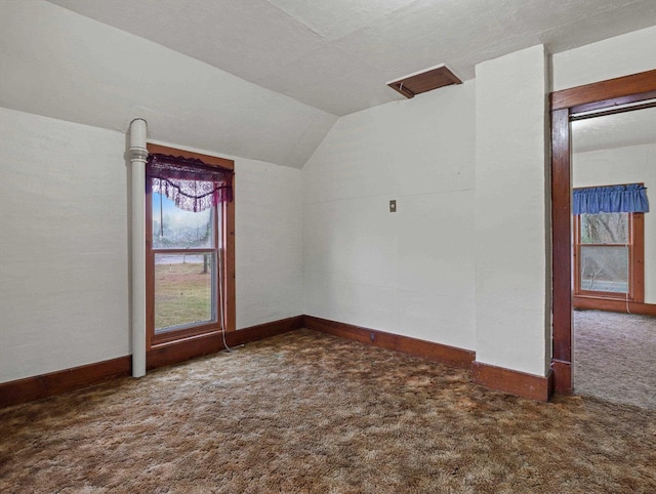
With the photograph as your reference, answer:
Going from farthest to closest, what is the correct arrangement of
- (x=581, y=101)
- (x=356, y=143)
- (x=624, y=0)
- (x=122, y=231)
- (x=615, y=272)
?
(x=615, y=272) > (x=356, y=143) > (x=122, y=231) > (x=581, y=101) > (x=624, y=0)

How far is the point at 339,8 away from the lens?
2.23 metres

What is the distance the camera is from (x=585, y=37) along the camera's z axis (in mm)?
2537

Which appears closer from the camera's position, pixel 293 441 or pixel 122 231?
pixel 293 441

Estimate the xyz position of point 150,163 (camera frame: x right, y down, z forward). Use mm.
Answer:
(-1675, -787, 3314)

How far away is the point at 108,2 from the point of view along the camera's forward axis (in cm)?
216

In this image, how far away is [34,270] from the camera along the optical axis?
2.76 meters

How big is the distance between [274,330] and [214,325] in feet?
2.62

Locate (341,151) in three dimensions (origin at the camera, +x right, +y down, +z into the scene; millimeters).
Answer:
(171, -1185, 4352)

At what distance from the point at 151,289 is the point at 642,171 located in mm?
7320

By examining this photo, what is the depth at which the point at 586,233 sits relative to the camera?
646 centimetres

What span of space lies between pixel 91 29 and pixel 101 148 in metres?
1.01

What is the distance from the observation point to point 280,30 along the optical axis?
246 cm

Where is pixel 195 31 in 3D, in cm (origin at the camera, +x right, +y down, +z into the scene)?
(-93, -151, 246)

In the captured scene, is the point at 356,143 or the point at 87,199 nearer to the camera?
the point at 87,199

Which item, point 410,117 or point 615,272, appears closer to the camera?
point 410,117

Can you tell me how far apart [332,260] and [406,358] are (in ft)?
4.97

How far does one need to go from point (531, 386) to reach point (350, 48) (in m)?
2.95

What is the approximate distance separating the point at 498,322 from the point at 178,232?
3.17m

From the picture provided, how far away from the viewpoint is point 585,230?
21.2ft

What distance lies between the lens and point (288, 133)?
4156 mm

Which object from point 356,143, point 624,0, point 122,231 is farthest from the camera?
point 356,143

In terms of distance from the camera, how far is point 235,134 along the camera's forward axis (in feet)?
12.5
